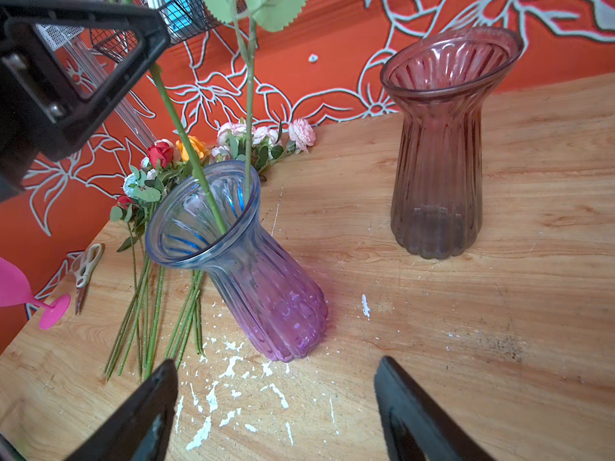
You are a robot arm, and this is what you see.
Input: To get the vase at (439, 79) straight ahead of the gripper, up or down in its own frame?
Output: Up
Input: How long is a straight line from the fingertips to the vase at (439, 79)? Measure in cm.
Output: Around 28.6 cm
